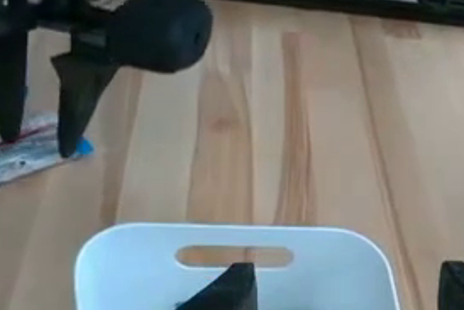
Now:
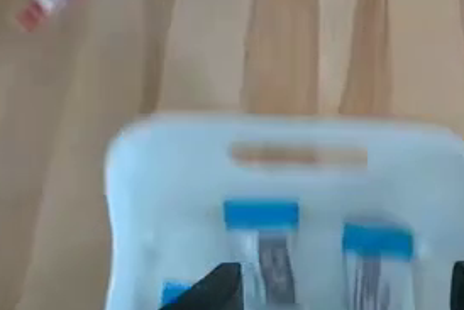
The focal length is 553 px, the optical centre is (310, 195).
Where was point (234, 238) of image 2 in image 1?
out of view
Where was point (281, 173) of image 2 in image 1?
hidden
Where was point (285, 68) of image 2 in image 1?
[226, 196]
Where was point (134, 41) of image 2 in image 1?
[94, 178]
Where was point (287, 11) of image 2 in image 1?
[226, 150]
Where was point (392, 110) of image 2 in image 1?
[318, 227]
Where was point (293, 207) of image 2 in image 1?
hidden
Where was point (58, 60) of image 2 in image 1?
[26, 194]
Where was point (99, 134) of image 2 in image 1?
[61, 255]
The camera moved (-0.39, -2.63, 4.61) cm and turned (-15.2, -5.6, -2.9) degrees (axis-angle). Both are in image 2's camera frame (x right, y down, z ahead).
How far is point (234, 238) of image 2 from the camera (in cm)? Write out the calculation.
Match in image 1: out of view, so can't triangulate
Estimated depth: about 24.8 cm
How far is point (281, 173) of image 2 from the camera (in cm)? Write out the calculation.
Match in image 1: hidden, so can't triangulate
Estimated depth: about 22.8 cm
